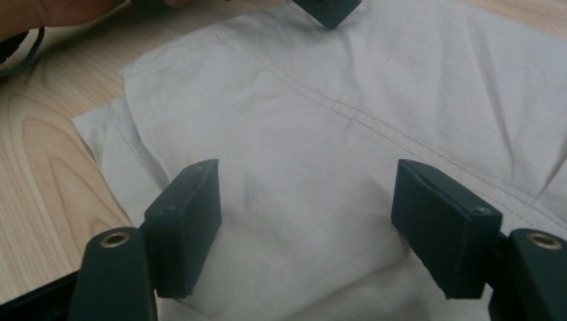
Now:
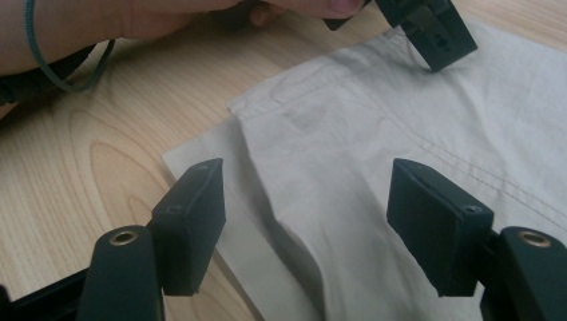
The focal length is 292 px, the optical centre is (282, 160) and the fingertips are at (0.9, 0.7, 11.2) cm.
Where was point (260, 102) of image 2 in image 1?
[143, 63]
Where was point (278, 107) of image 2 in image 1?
[157, 65]
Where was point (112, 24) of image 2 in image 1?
[28, 13]
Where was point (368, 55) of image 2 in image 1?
[263, 19]
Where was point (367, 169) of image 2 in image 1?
[234, 111]
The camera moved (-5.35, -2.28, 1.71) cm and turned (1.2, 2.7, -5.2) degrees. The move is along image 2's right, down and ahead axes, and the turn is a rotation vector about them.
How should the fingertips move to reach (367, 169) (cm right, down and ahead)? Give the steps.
In image 1: (234, 111)
Lens distortion: small
Corrected for the turn = (234, 111) rotated by (-1.2, -2.7, 5.2) degrees = (224, 112)
Shift in x = 224 - 367 = -143 px
Pixels from centre = 224 - 282 = -58 px
Depth = (focal length * move right - pixels from centre * move ahead) / shift = (292 * (-5.35) - (-58) * 1.71) / (-143) = (-1562.2 - (-99.18)) / (-143) = -1463.02 / (-143) = 10.2 cm
Right of the camera = (x - centre x) * depth / focal length = (367 - 282) * 10.2 / 292 = 3.0 cm
Down from the camera = (y - centre y) * depth / focal length = (169 - 160) * 10.2 / 292 = 0.3 cm
Offset = (right, down, depth) - fingertips = (3.0, 0.3, 10.2) - (0.9, 0.7, 11.2) = (2.1, -0.4, -1.0) cm
Between the fingers? maybe
